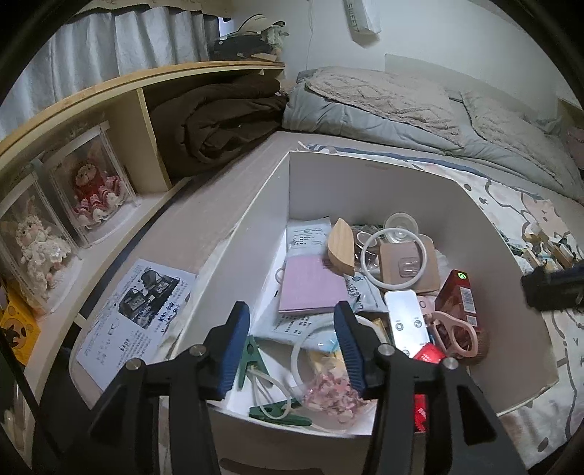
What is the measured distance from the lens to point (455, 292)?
0.189m

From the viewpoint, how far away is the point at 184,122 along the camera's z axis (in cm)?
35.1

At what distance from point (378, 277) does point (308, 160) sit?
0.183 meters

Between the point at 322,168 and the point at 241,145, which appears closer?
the point at 322,168

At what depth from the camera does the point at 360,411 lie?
13.7 cm

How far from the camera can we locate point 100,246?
12.67 inches

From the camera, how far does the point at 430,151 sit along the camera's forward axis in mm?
686

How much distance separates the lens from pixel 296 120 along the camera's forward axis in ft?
2.447

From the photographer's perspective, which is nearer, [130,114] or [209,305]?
[209,305]

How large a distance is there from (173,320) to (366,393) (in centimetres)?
24.0

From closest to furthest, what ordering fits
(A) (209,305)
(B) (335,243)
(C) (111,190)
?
(A) (209,305) → (B) (335,243) → (C) (111,190)

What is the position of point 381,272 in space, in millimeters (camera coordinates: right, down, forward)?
(107, 24, 246)

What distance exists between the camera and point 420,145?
2.255ft

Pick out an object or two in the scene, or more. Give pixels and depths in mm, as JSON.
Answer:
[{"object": "white box", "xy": [256, 219], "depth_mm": 199}, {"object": "green clip", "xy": [252, 360], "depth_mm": 184}, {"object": "brown blanket", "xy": [219, 121], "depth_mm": 421}, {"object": "pink notebook", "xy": [310, 285], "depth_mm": 222}, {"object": "printed sheet", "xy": [139, 314], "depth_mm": 243}]

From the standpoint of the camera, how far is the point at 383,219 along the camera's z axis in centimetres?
32.7

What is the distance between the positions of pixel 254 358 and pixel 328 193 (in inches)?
9.65

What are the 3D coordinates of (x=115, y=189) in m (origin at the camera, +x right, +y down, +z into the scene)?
(-0.370, -0.130, 0.358)

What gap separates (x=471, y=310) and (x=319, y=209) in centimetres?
25.5
